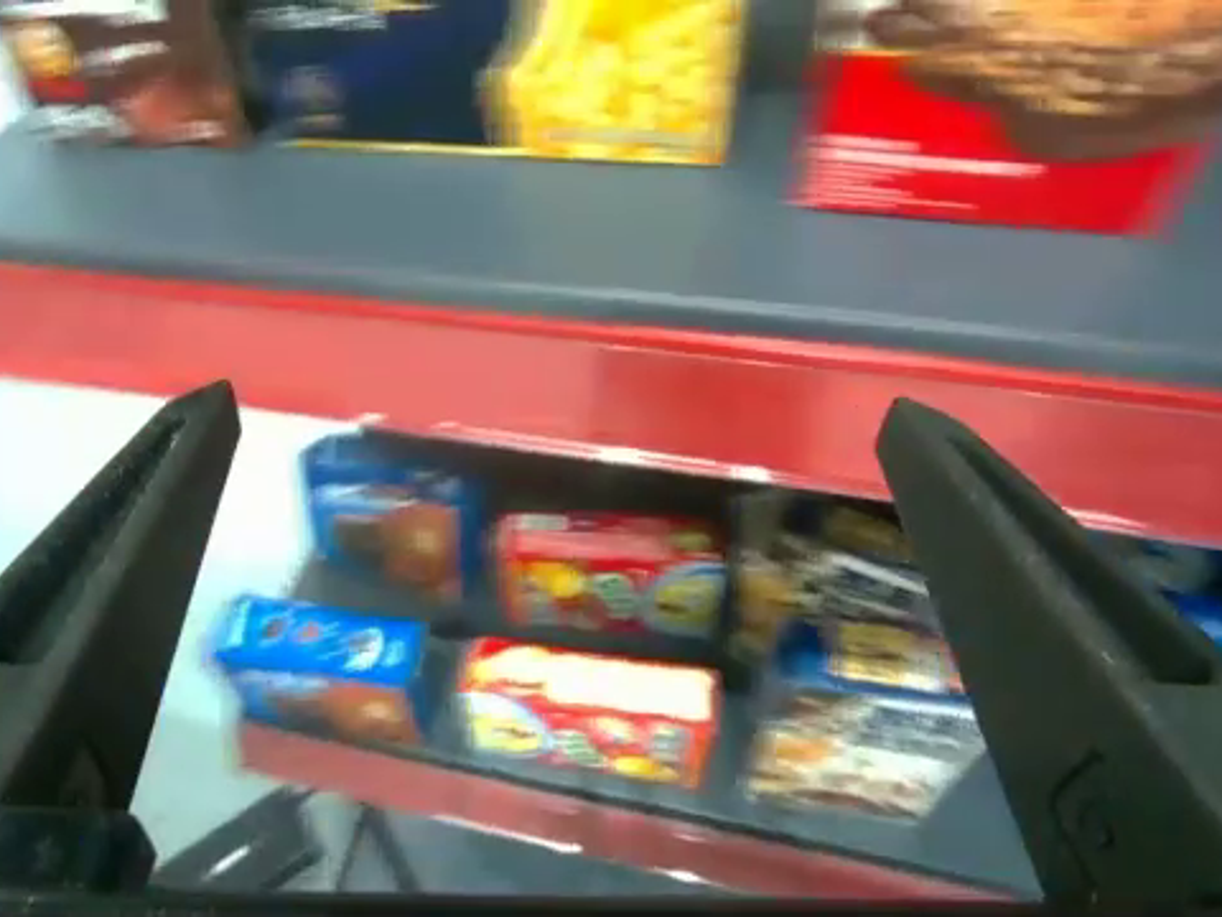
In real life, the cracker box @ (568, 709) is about 16.3 cm long.
